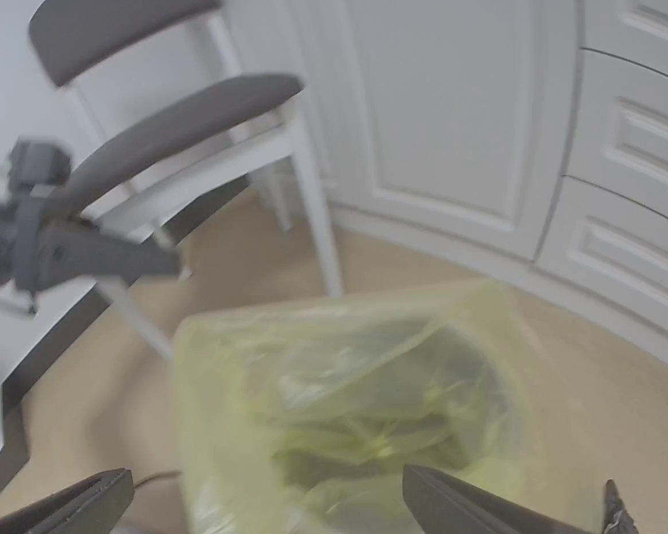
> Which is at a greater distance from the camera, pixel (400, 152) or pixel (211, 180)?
Pixel (400, 152)
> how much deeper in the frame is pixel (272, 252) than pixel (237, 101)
50.9 centimeters
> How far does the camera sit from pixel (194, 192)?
34.9 centimeters
